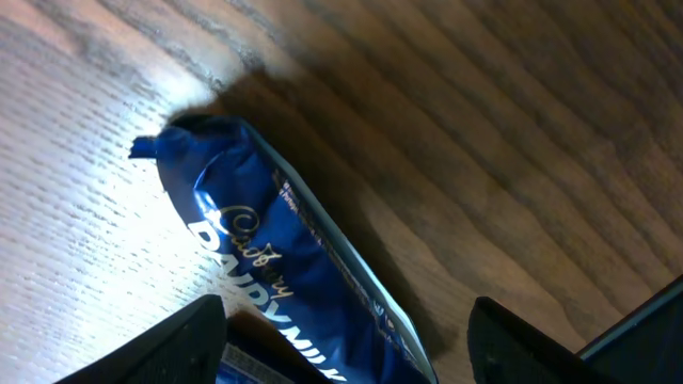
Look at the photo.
(1) how far sideways is the Cadbury bar near (267, 256) from the tool tip
Use centimetres. Answer in a sentence.
Solution: Measured sideways from the fingers, the position of the Cadbury bar near (267, 256) is 2.0 centimeters to the left.
(2) What's the depth to the Cadbury bar near (267, 256)? Use centimetres. Answer in a sentence.
Solution: Looking through the camera, the Cadbury bar near (267, 256) is about 9.4 centimeters away.
(3) State the up/down offset of the Cadbury bar near (267, 256) from the gripper's pointing line in the tool frame. Use centimetres. Answer in a sentence.
Solution: According to the wrist camera, the Cadbury bar near (267, 256) sits relative to the claw's center line at 1.5 centimeters up.
